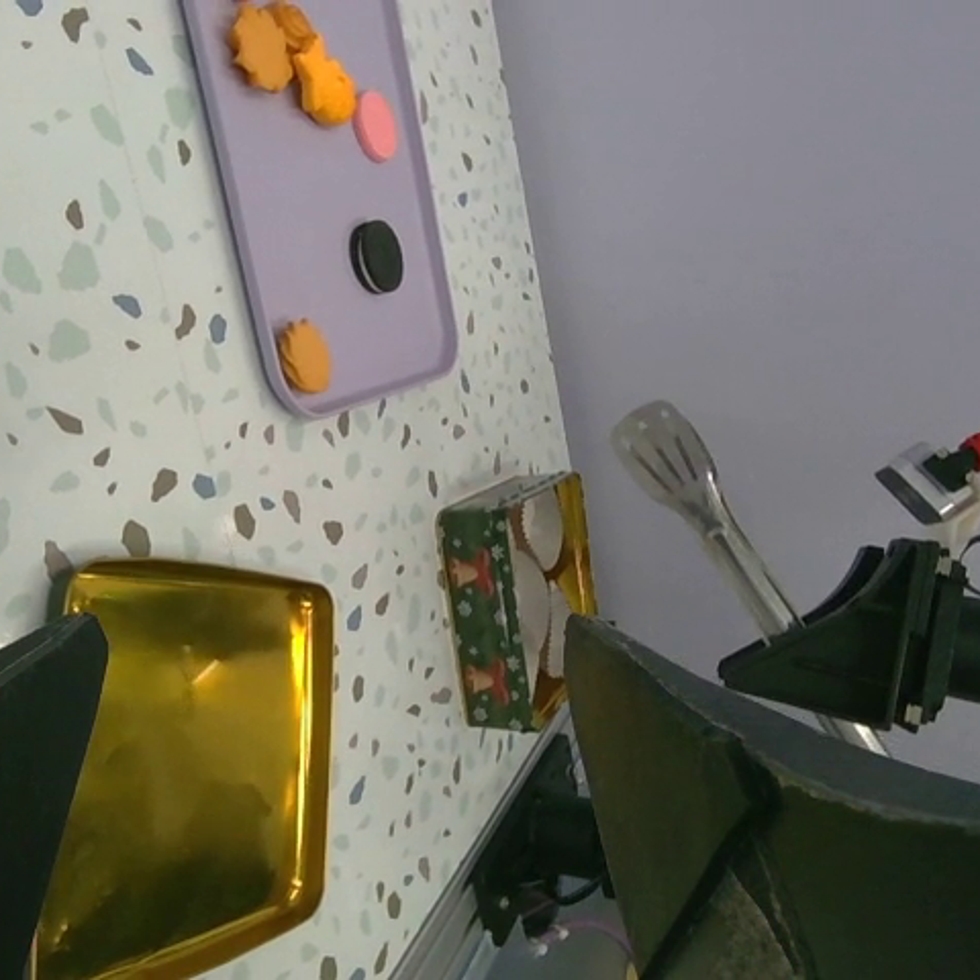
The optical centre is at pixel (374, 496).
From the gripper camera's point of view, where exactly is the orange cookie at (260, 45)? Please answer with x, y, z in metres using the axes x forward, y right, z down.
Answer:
0.422, -0.061, -0.241
